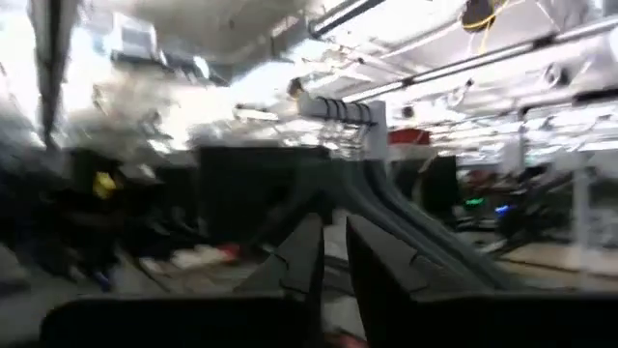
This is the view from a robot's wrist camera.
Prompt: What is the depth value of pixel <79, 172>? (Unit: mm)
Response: 451

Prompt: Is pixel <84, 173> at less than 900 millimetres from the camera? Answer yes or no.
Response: yes

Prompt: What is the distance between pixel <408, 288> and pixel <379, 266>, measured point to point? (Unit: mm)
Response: 13

